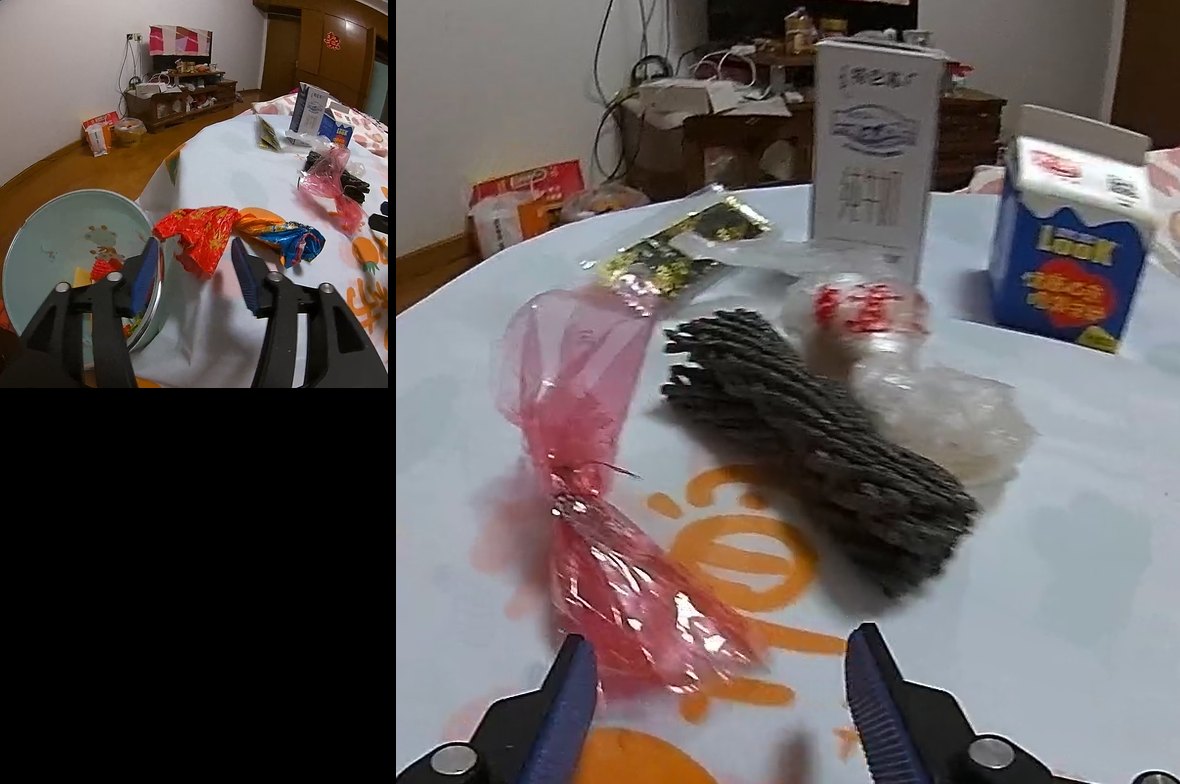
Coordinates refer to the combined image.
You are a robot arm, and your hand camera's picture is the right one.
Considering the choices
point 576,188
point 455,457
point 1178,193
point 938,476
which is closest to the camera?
point 938,476

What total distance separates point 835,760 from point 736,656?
0.130 feet

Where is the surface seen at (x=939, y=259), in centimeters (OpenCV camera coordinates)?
(9.2, -8.2, 35.3)

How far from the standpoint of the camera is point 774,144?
1806mm

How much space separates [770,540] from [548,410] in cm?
7.9

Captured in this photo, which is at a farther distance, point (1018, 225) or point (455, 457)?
point (1018, 225)

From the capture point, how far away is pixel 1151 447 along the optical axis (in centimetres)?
22.7

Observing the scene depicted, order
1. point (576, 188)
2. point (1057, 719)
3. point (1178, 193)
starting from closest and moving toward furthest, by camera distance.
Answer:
point (1057, 719) < point (1178, 193) < point (576, 188)

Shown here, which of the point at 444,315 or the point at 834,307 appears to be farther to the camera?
the point at 444,315

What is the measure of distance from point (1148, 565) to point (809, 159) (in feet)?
6.31

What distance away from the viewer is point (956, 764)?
0.229ft

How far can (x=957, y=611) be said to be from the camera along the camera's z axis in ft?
0.54

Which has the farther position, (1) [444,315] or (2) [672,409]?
(1) [444,315]

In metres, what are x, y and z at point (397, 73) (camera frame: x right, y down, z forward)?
(-1.125, -1.052, 1.382)

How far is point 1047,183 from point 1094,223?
0.095ft

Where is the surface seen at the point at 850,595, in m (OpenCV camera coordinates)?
(0.019, 0.059, 0.170)

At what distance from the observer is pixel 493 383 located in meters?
0.24

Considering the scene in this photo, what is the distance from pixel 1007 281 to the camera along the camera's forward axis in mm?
289

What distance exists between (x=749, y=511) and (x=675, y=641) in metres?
0.06

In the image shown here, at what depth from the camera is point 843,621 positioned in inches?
6.39

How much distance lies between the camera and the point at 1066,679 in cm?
14.8

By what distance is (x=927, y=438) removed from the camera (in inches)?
7.27

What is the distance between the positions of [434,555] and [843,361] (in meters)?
0.15
